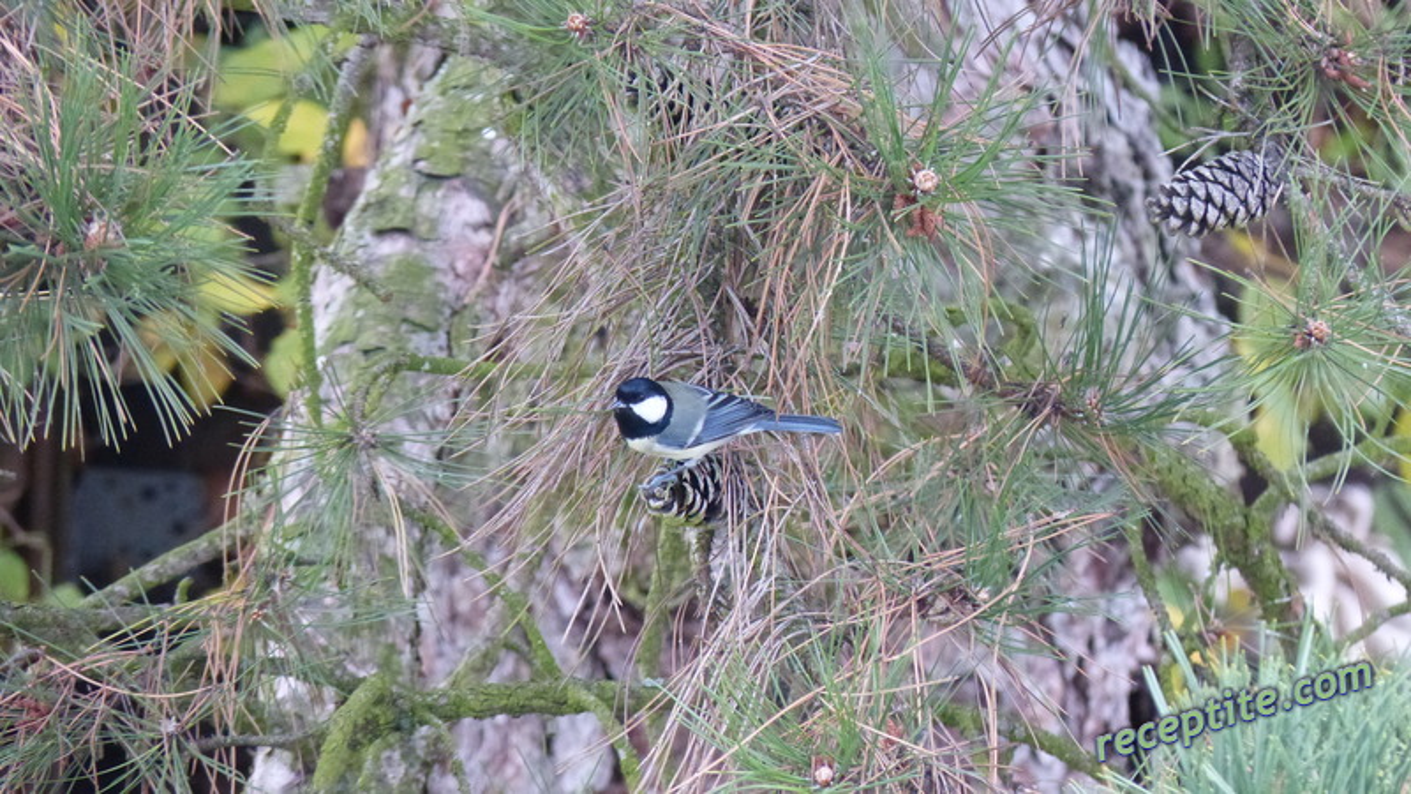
Taking depth into account, the bird at x=695, y=420 and the pine cone at x=1217, y=193 are 31.5 cm apart.
The true length of the bird at x=695, y=420, not its pixel size, is 12.3 cm.
At full length, the pine cone at x=1217, y=193 measures close to 7.7 cm.
Checking the twig at x=311, y=212 against the pine cone at x=1217, y=193, the one with less depth is the pine cone.
A gripper closing on the twig at x=311, y=212 needs an opening of about 1.0 cm.
For the bird at x=695, y=420, the width is 4.3 cm.
The estimated depth of the bird at x=695, y=420 from the camera is 111.9 cm.
